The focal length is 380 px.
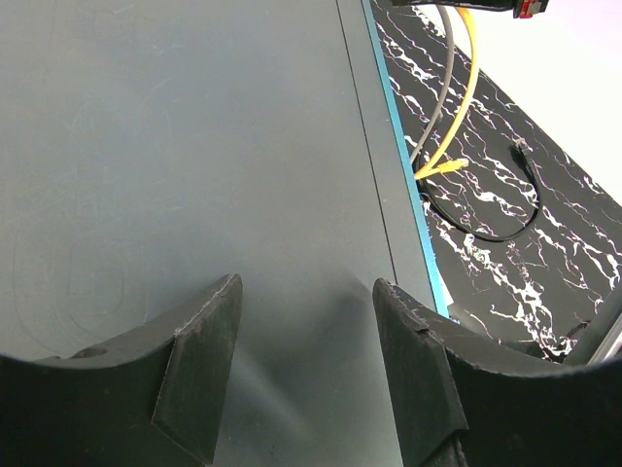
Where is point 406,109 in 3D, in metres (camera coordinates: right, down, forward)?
(0.148, -0.199, 0.591)

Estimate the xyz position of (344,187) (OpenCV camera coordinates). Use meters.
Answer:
(0.015, -0.023, 0.178)

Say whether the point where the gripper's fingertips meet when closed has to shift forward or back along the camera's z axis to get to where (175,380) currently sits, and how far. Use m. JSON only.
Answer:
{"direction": "back", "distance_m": 0.069}

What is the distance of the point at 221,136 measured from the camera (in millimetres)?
179

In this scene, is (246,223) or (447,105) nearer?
(246,223)

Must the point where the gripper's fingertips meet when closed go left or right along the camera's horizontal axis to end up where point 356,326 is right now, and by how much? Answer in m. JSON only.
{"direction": "right", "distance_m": 0.020}

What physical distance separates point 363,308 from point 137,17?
189mm

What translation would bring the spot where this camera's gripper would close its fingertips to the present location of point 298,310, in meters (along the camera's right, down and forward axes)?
(-0.004, 0.011, 0.007)

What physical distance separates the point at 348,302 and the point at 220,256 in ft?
0.188

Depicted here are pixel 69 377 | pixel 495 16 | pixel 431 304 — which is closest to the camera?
pixel 69 377

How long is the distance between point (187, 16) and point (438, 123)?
0.480 metres

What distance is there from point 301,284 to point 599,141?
2.308 ft

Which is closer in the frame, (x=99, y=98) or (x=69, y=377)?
(x=69, y=377)

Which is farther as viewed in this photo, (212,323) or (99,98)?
(99,98)

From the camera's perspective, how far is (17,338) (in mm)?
137

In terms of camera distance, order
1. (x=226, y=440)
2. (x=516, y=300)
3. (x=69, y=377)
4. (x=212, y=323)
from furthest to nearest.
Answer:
1. (x=516, y=300)
2. (x=226, y=440)
3. (x=212, y=323)
4. (x=69, y=377)

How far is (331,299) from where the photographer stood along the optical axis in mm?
160

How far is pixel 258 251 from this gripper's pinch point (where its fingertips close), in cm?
2.9

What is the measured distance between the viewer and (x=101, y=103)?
17.6 centimetres

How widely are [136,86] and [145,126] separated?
2.4cm

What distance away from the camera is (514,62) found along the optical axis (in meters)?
0.651

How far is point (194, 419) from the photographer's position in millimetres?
94

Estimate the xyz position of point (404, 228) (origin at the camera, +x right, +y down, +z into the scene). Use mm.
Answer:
(42, -4, 174)

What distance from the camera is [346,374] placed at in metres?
0.151

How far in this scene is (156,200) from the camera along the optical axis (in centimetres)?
16.4

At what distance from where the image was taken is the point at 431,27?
0.649 meters

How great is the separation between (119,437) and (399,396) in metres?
0.076
